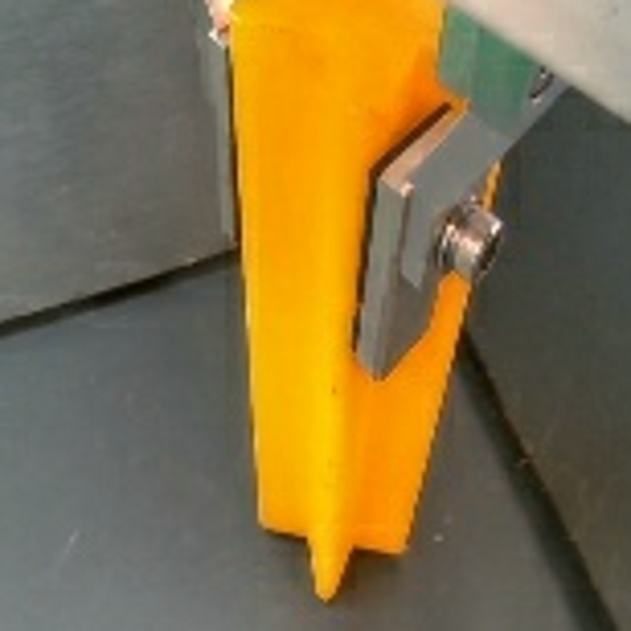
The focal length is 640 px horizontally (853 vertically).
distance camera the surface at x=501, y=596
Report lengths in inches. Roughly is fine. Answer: 9 inches.
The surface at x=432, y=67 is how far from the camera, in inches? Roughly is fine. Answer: 5 inches.
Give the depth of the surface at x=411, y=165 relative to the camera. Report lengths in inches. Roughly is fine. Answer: 5 inches.
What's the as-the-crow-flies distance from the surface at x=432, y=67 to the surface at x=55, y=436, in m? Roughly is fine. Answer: 0.20 metres.
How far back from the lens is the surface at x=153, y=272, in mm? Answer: 301 millimetres.
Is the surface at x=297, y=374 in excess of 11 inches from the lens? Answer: No.
